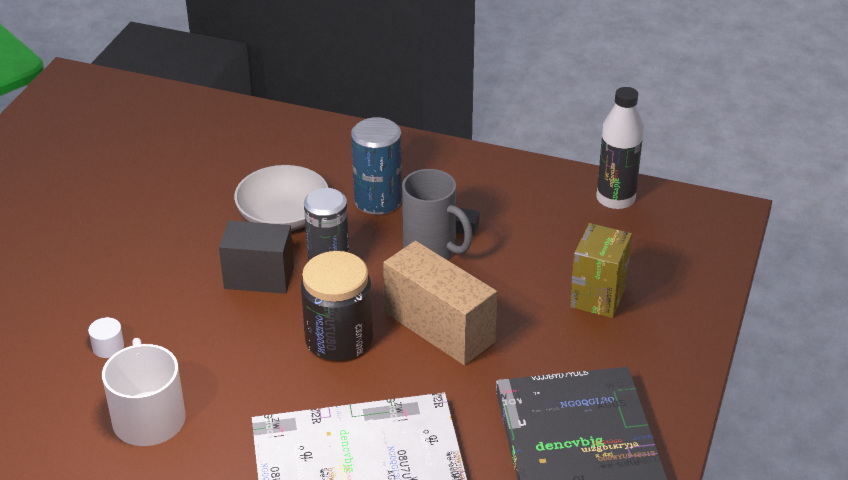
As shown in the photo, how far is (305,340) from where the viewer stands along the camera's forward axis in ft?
5.793

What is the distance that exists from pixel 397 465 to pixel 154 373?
1.031ft

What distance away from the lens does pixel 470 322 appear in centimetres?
170.8

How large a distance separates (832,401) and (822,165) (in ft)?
2.515

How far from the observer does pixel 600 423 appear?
1.647 metres

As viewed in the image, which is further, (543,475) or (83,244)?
(83,244)

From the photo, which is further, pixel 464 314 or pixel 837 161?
pixel 837 161

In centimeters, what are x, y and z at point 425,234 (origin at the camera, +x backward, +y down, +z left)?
(-185.1, -0.7, -0.2)

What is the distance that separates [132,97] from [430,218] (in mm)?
602

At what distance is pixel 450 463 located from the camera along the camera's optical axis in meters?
1.604

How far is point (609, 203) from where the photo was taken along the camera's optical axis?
1.973 metres

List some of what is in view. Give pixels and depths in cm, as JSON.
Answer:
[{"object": "jar", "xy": [337, 305], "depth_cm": 168.9}]

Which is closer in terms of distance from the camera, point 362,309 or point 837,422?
point 362,309

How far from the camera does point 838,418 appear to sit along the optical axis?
2757 millimetres

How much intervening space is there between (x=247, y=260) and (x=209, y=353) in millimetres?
131

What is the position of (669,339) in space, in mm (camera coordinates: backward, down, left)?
(-1780, 123, -304)

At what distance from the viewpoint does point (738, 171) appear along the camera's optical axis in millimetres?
3350

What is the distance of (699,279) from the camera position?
73.39 inches
